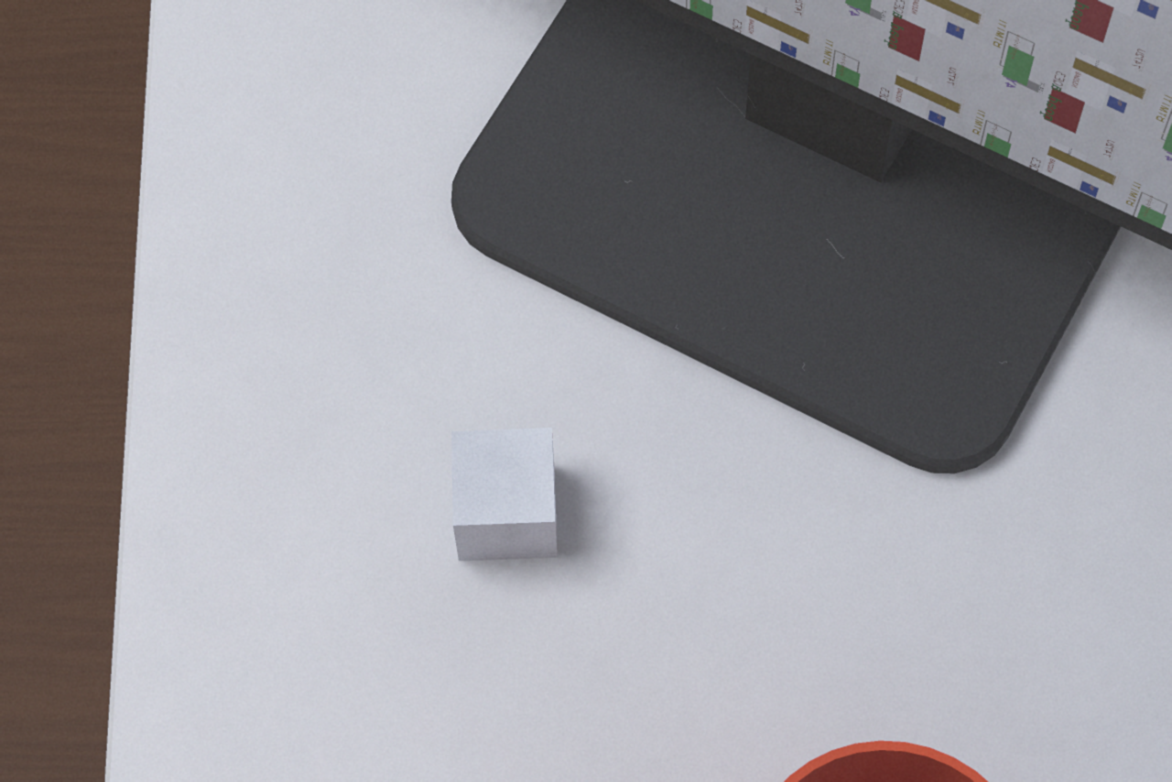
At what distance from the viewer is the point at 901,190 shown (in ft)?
3.225

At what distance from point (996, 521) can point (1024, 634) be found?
4.1cm

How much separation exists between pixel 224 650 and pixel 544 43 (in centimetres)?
25.5

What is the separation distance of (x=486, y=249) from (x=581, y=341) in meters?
0.048

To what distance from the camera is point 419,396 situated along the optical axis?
964 millimetres

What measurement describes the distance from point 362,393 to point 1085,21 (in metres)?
0.294

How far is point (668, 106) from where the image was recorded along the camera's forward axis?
99.8cm

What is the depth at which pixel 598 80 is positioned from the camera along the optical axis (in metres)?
1.003

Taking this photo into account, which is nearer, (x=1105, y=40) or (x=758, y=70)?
(x=1105, y=40)

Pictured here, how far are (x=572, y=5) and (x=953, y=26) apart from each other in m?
0.204

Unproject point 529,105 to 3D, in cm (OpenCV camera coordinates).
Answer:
(-2.1, -10.4, 99.9)

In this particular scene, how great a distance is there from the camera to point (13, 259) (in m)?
1.958

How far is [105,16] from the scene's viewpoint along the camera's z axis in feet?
6.690

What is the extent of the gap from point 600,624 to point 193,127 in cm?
24.5

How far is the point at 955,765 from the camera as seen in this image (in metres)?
0.828

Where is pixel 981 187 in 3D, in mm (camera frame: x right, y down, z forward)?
(142, -73, 983)

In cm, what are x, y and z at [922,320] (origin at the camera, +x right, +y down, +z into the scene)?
(11.8, -2.5, 96.2)

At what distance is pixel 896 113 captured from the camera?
0.917 meters

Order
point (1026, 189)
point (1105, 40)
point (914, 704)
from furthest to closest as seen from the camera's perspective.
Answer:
1. point (1026, 189)
2. point (914, 704)
3. point (1105, 40)

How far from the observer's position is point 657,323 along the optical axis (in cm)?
96.3

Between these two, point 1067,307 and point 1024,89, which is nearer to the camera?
point 1024,89

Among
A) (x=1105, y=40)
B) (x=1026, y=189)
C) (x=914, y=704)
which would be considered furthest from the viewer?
(x=1026, y=189)

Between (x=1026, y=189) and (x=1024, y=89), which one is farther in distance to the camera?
(x=1026, y=189)
